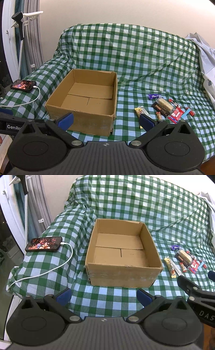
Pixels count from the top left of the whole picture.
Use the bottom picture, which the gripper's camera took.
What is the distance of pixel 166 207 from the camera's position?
535 millimetres

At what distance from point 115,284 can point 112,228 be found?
1.127 ft

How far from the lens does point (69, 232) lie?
425 millimetres

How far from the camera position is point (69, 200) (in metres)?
0.645

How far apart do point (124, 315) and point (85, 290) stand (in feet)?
0.615

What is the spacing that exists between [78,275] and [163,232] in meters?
0.657

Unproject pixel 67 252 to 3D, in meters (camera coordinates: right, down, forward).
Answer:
(-0.148, -0.049, 0.380)

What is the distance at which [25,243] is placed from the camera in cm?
56.4

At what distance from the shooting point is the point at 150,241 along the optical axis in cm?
43.4

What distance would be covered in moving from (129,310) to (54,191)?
42.83 inches

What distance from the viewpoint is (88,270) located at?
1.117 ft

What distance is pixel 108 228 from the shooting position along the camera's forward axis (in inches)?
22.64

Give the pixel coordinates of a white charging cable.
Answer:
(55, 268)

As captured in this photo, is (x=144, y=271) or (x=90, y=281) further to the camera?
(x=90, y=281)

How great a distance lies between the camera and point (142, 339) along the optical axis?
40mm

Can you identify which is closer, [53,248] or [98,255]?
[53,248]

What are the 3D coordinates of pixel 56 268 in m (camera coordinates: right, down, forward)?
(-0.163, 0.012, 0.312)

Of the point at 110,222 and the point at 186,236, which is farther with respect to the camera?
the point at 186,236
